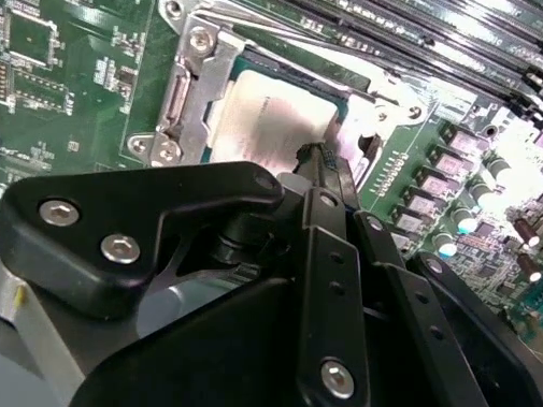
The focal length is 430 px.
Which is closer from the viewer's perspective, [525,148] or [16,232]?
[16,232]

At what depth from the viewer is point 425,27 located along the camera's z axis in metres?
0.142

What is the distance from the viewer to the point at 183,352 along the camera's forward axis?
67 millimetres

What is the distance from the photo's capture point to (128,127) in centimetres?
17.3

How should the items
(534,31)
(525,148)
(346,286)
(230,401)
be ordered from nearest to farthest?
(230,401) → (346,286) → (534,31) → (525,148)

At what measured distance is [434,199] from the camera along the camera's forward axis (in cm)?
18.1

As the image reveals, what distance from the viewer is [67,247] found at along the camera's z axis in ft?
0.232

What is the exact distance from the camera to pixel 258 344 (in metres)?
0.074

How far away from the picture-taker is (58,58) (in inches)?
6.27

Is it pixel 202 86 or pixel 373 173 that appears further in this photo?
pixel 373 173

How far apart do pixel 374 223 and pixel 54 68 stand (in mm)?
130

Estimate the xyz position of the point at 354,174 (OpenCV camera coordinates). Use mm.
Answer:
(33, -12, 169)

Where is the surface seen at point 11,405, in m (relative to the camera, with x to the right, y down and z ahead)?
(-0.103, 0.080, 0.173)

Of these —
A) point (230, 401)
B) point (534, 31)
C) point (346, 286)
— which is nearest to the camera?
point (230, 401)

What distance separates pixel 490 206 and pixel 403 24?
0.275 feet

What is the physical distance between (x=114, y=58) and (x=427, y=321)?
13.9 centimetres

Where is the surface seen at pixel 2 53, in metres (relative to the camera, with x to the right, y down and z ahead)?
(-0.099, -0.056, 0.160)

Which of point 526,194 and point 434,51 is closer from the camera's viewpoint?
point 434,51

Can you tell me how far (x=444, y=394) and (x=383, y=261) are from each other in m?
0.041

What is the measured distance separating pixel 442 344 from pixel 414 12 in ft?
0.359

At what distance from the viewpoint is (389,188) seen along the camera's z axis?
181 millimetres

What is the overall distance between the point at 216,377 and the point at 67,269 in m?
0.030

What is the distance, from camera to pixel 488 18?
0.138 metres
